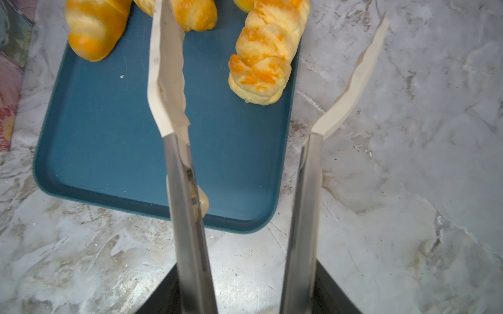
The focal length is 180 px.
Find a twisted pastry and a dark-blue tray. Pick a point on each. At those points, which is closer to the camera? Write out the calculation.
Twisted pastry: at (275, 23), depth ~ 16.8 cm
Dark-blue tray: at (98, 162), depth ~ 19.9 cm
Depths: 16.8 < 19.9
Closer to the camera: twisted pastry
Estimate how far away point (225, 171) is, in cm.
19.4
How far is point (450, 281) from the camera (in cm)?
18.0
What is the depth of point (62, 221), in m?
0.197
